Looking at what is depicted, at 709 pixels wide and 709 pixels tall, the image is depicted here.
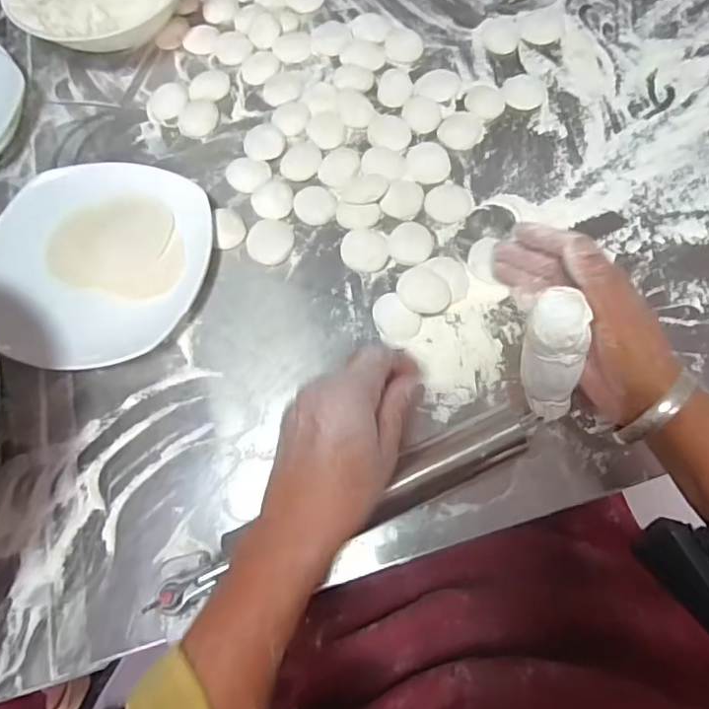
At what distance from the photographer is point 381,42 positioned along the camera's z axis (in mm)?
531

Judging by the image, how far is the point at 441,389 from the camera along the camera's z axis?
408mm

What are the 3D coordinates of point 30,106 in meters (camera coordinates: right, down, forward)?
(-0.304, -0.235, 0.539)

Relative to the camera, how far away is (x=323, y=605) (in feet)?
1.48

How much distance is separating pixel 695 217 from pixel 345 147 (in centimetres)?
30.6

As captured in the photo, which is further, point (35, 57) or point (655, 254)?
point (35, 57)

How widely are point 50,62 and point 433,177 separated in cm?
40.3

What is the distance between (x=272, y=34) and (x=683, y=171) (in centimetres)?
40.7

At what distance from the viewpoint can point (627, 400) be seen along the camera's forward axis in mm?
321

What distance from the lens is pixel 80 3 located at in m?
0.54

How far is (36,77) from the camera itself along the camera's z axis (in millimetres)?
552

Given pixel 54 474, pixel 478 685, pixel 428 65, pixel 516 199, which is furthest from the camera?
pixel 428 65

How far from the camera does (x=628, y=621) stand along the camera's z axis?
1.282ft

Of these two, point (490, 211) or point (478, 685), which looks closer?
point (478, 685)

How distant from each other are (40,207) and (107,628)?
318 mm

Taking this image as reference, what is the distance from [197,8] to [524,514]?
57.0 centimetres

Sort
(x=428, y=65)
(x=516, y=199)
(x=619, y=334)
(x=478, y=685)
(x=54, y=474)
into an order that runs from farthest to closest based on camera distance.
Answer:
(x=428, y=65) → (x=516, y=199) → (x=54, y=474) → (x=478, y=685) → (x=619, y=334)

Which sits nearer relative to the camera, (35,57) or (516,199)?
(516,199)

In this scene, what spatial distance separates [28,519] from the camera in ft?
1.34

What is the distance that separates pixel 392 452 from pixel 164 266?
256 millimetres

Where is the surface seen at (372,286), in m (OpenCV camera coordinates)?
(0.015, -0.055, 0.444)

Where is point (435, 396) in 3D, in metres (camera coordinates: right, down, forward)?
(0.060, 0.030, 0.406)

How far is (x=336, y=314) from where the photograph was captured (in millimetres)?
441
